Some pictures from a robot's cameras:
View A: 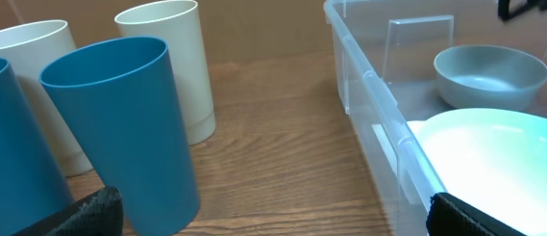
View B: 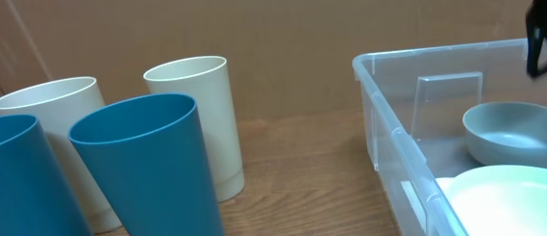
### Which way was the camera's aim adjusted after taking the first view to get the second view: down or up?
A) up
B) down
A

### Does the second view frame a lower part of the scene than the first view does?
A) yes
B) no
B

